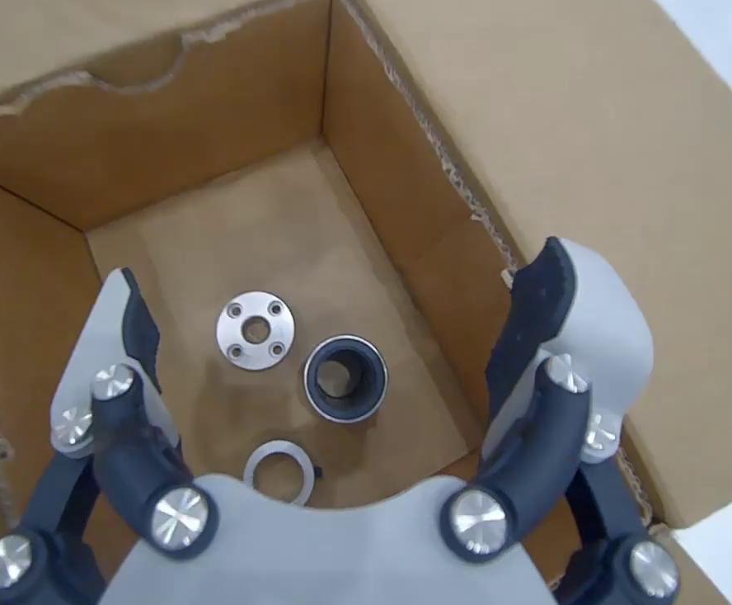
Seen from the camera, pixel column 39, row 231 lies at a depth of 0.234 m.
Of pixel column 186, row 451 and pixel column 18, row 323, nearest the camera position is pixel column 18, row 323.
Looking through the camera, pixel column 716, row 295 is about 0.161 m away.
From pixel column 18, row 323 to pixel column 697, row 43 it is 1.849 m.
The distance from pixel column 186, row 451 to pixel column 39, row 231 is 0.180 m.
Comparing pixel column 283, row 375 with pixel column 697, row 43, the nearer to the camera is pixel column 283, row 375.
